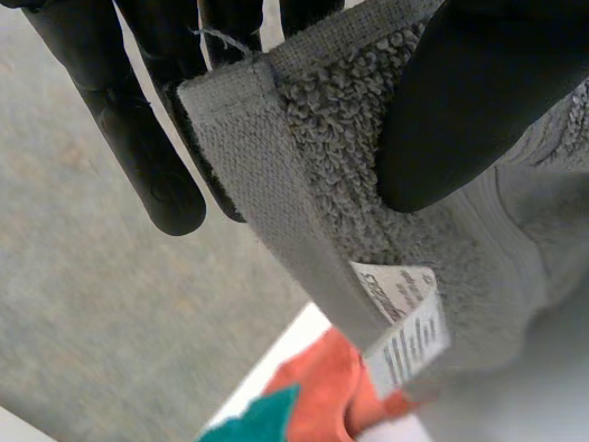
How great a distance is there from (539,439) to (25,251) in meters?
0.619

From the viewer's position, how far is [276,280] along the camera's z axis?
2.298 ft

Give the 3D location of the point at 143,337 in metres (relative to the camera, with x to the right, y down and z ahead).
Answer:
(-0.223, 0.172, 0.646)

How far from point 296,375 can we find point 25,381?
38.7 centimetres

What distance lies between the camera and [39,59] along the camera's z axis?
1.914 feet

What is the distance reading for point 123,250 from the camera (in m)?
0.630

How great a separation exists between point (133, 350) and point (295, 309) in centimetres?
25.2

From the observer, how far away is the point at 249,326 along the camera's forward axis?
692 mm

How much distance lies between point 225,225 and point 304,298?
175mm

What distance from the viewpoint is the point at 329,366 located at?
1.545ft

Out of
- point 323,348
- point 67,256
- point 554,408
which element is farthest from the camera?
point 67,256

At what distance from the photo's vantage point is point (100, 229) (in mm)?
619

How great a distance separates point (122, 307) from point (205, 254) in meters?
0.140

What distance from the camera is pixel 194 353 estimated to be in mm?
669

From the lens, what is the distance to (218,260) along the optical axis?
0.671 meters

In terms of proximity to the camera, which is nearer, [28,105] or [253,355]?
[28,105]

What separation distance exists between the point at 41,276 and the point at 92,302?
75 millimetres

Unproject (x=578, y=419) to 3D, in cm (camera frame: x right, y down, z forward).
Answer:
(18.2, 12.7, 27.7)

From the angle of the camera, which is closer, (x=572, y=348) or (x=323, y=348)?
(x=572, y=348)

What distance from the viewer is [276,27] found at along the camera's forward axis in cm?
67.6

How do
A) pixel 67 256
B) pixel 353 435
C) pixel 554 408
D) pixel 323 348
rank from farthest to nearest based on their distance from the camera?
pixel 67 256 → pixel 323 348 → pixel 353 435 → pixel 554 408

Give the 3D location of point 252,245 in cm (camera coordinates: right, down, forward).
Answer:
(-6.6, 3.9, 68.7)

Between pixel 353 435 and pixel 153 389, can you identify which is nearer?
pixel 353 435
